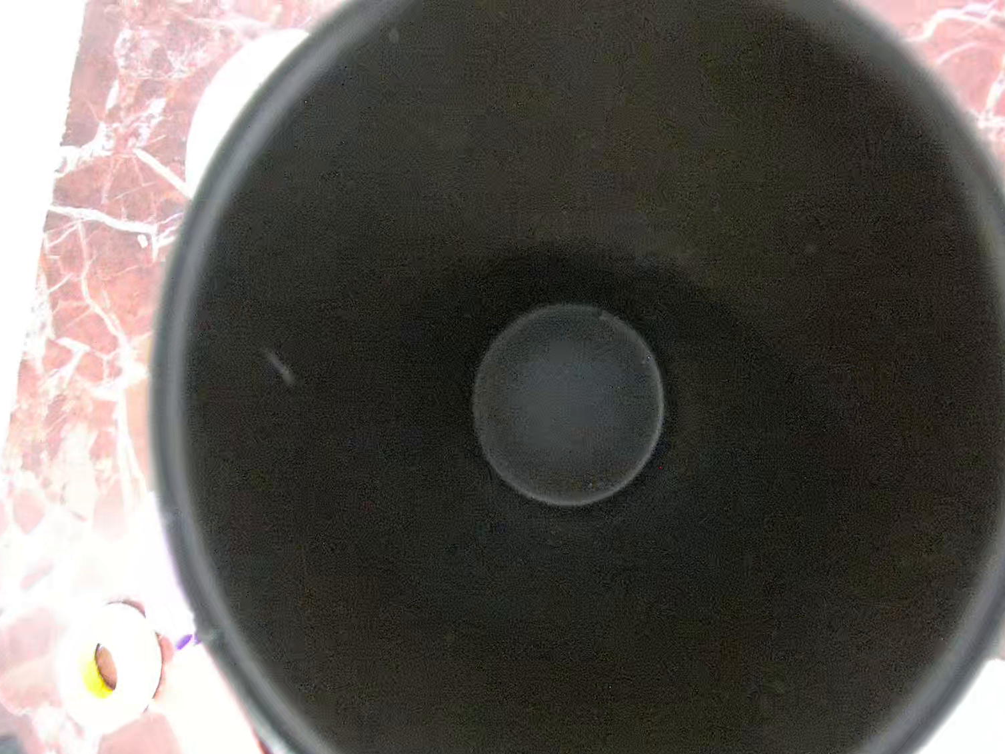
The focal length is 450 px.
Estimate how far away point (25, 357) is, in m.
0.34
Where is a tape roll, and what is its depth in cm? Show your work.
Position in the image: (103, 707)
Edges: (80, 621), (138, 715)
Size in pixels = √((138 − 80)² + (715 − 621)²) = 110 px
Actual size ≈ 7.2 cm
Depth = focal length × actual size ÷ size in pixels = 450 × 7.2 ÷ 110 = 29.5 cm
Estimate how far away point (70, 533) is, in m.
0.33
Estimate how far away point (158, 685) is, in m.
0.30
